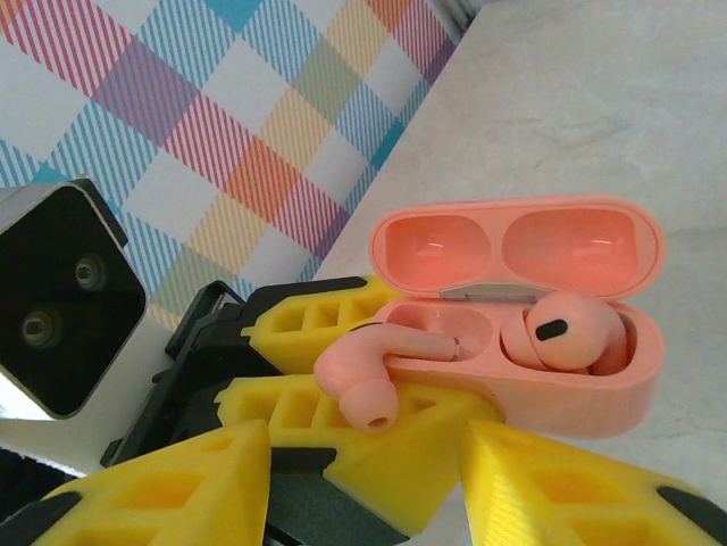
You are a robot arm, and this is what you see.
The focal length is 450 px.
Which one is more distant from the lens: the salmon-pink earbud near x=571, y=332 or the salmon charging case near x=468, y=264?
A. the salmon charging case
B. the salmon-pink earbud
A

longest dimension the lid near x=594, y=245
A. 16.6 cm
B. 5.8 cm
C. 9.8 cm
B

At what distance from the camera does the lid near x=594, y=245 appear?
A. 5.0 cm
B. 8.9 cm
B

